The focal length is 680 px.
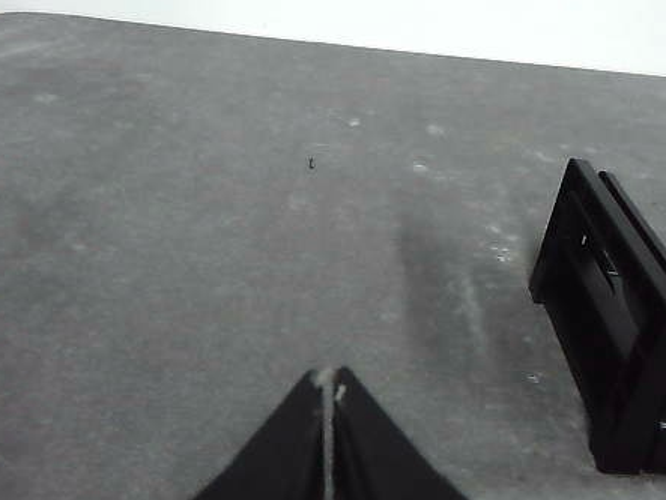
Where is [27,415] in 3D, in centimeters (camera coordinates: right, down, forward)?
(-11.9, 6.4, 26.8)

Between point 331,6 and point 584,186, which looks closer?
point 584,186

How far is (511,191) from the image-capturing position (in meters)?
0.461

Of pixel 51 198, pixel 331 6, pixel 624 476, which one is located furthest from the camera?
pixel 331 6

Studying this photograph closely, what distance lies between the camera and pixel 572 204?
32.2 centimetres

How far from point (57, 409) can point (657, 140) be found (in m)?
0.496

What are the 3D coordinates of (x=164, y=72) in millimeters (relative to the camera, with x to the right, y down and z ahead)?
(-147, -155, 592)

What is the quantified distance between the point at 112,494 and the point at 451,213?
0.865ft

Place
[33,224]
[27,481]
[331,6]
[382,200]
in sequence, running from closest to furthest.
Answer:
[27,481]
[33,224]
[382,200]
[331,6]

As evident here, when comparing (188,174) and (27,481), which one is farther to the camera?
(188,174)

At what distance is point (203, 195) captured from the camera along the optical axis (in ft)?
1.381

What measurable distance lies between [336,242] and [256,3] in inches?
15.26

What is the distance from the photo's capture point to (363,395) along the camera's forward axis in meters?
0.111

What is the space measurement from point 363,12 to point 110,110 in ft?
0.948

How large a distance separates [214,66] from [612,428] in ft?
1.559

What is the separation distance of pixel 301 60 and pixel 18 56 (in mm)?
251

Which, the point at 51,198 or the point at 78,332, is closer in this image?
the point at 78,332

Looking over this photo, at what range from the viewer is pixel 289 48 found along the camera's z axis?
2.223ft

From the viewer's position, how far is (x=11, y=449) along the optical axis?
0.834ft

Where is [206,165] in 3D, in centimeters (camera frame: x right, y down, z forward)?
(-8.4, -5.6, 45.4)

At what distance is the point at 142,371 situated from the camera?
0.959 ft

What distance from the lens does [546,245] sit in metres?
0.351

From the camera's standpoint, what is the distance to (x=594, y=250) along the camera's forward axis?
1.015 ft
